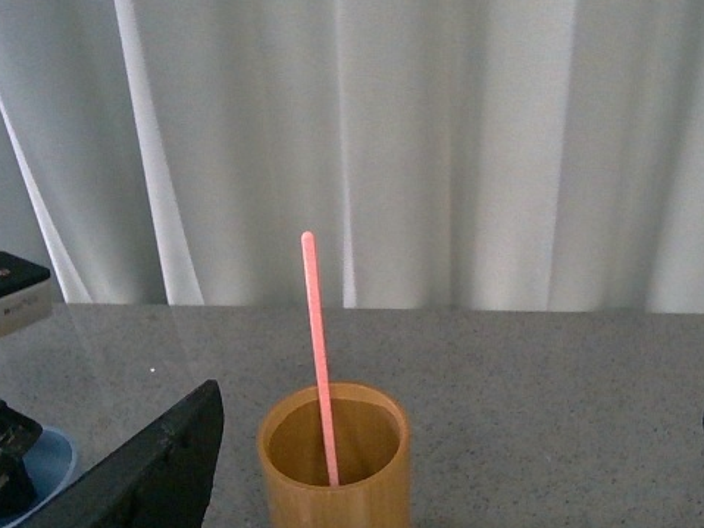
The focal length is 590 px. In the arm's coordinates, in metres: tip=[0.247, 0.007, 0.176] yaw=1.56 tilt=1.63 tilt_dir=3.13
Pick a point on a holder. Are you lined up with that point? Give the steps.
Holder: at (335, 509)
Spot straight below the gripper: below the picture
Offset right in the picture ≈ -0.047 m
Offset up in the picture ≈ 0.121 m
Picture right, in the arm's axes = (cos(yaw), sin(yaw)) = (cos(1.56), sin(1.56)) = (0.011, 1.000)
Picture up, in the arm's axes = (-sin(yaw), cos(yaw)) = (-1.000, 0.011)
Move = offset right * picture right + offset up * picture up = -0.047 * (0.011, 1.000) + 0.121 * (-1.000, 0.011) = (-0.122, -0.046) m
Target = tip + move = (0.247, 0.007) + (-0.122, -0.046) = (0.125, -0.039) m
Distance to move = sqrt((-0.122)^2 + (-0.046)^2) = 0.130 m
Lined up (within 0.02 m)? 0.130 >= 0.02, so no
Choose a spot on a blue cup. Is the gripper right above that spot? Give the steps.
Blue cup: at (41, 466)
Spot straight below the gripper: below the picture
Offset right in the picture ≈ -0.229 m
Offset up in the picture ≈ 0.173 m
Picture right, in the arm's axes = (cos(yaw), sin(yaw)) = (cos(1.56), sin(1.56)) = (0.011, 1.000)
Picture up, in the arm's axes = (-sin(yaw), cos(yaw)) = (-1.000, 0.011)
Move = offset right * picture right + offset up * picture up = -0.229 * (0.011, 1.000) + 0.173 * (-1.000, 0.011) = (-0.176, -0.227) m
Target = tip + move = (0.247, 0.007) + (-0.176, -0.227) = (0.071, -0.220) m
Distance to move = sqrt((-0.176)^2 + (-0.227)^2) = 0.287 m
Lined up (within 0.02 m)? 0.287 >= 0.02, so no
